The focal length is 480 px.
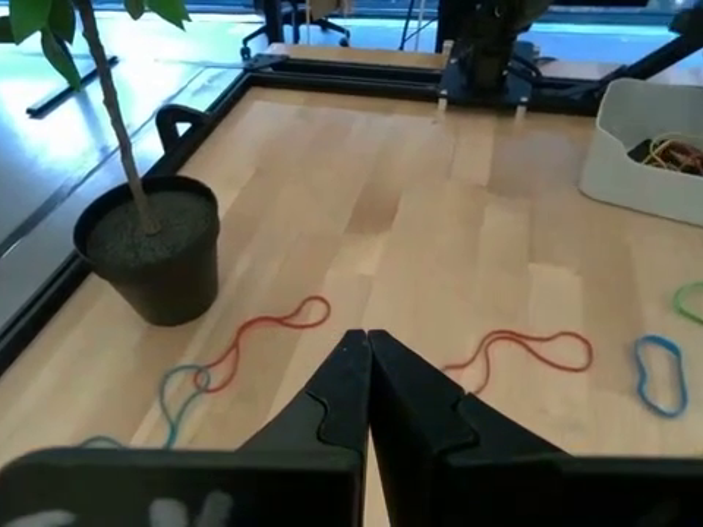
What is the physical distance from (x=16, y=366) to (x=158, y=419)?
0.489ft

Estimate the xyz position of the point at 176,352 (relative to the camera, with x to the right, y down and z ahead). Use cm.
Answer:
(-15.4, 7.8, 40.4)

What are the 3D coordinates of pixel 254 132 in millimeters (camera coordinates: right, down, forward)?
(-139, -186, 665)

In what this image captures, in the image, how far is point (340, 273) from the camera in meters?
0.47

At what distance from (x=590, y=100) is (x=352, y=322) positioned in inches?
18.99

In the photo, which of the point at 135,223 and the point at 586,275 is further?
the point at 586,275

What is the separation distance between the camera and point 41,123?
7.816 feet

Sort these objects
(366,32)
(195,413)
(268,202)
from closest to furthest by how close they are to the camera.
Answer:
(195,413), (268,202), (366,32)

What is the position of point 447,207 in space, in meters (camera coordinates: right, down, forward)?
(0.106, -0.063, 0.543)

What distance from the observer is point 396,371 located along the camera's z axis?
0.08 m

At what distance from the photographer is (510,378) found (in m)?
0.39

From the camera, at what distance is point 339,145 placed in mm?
636

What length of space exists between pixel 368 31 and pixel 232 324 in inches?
113.91

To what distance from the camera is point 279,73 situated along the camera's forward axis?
29.88 inches

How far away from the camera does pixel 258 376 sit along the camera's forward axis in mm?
389

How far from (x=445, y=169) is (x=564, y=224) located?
15.1cm

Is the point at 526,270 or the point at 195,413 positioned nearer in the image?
the point at 195,413

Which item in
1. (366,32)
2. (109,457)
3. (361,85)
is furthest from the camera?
(366,32)

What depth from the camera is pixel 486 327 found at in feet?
1.40

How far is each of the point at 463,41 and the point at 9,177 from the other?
2.21 m

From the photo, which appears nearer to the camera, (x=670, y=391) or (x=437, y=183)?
(x=670, y=391)

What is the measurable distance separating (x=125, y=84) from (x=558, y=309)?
111.53 inches

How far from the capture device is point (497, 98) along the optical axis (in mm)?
672
